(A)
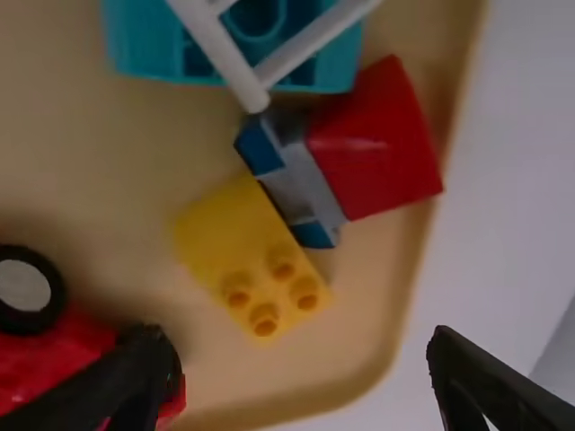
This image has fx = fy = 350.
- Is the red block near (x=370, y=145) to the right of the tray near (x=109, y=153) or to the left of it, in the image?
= right
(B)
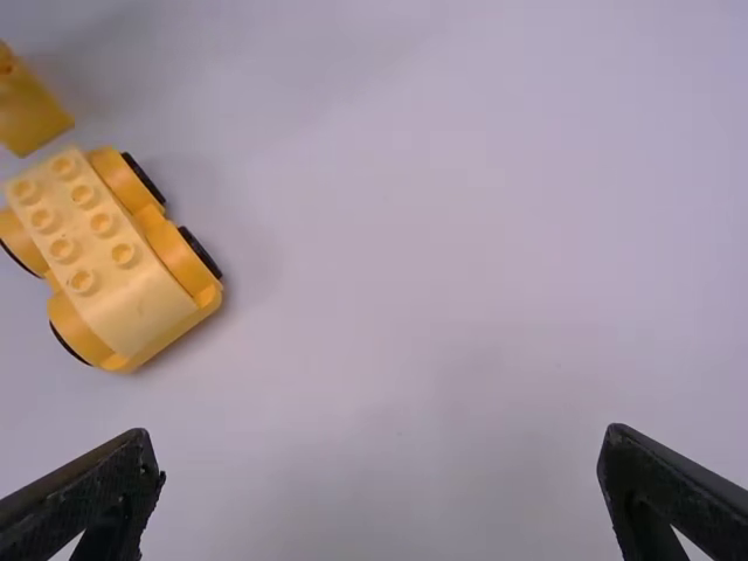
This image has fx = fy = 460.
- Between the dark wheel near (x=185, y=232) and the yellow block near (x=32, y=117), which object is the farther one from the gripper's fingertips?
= yellow block
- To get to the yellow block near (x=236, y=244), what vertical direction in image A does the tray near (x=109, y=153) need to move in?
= down
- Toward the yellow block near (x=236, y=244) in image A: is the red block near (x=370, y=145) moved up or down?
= down
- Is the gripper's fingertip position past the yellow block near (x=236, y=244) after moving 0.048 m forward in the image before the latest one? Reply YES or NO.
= YES
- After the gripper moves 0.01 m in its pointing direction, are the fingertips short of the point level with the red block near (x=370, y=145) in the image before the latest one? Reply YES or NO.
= YES
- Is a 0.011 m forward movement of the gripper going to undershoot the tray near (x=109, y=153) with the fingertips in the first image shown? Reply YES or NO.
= YES
